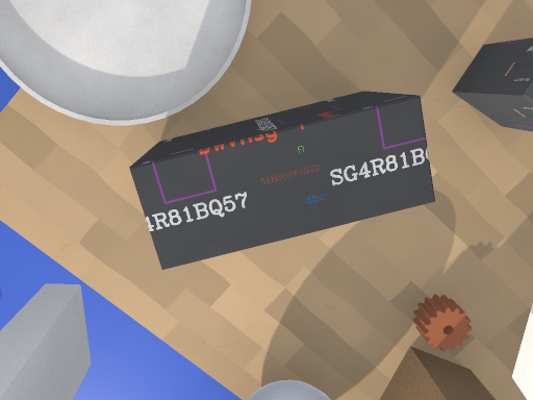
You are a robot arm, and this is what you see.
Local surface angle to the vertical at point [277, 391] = 7 deg
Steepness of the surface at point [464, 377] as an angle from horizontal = 90 deg
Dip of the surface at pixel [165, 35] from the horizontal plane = 0 deg
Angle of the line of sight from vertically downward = 15 deg
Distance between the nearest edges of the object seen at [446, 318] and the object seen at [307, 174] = 3 inches
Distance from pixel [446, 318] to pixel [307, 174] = 6 inches
